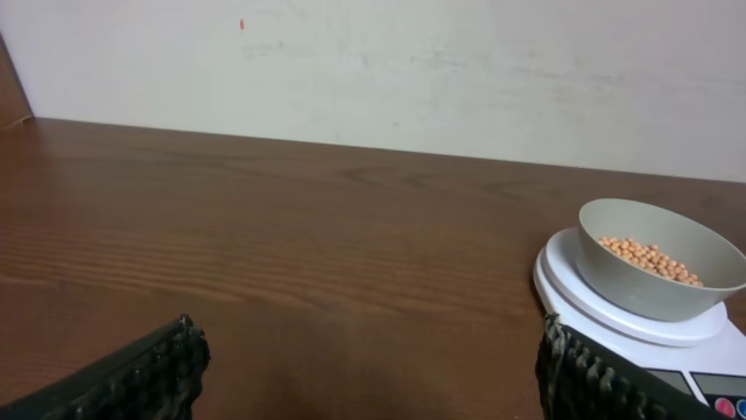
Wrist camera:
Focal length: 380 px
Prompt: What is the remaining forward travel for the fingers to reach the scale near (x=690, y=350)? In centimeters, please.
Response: 13.7 centimeters in the pointing direction.

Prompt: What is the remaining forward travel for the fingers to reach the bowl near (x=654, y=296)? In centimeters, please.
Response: 13.8 centimeters in the pointing direction.

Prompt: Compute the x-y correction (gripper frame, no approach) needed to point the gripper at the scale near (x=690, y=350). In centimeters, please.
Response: You'd move 23.7 centimeters right and 14.7 centimeters down.

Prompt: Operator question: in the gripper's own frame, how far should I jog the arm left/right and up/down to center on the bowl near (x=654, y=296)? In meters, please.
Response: Go 0.195 meters right and 0.097 meters down.

